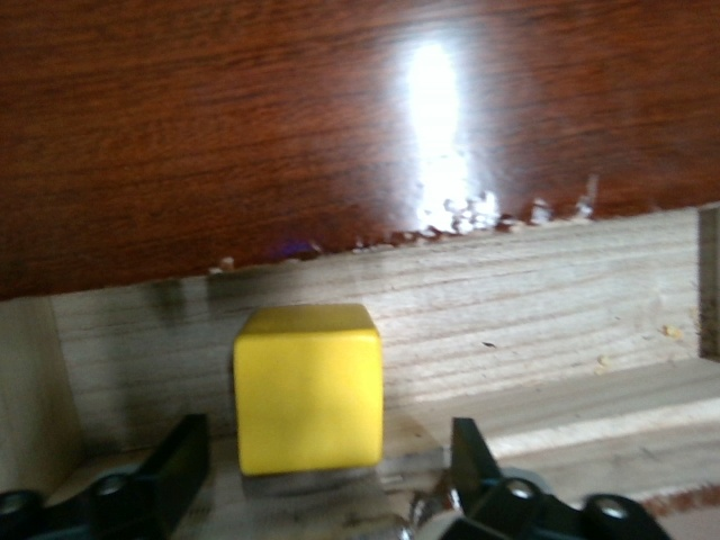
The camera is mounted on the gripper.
The real width of the yellow block at [306, 388] is roughly 5.1 cm.
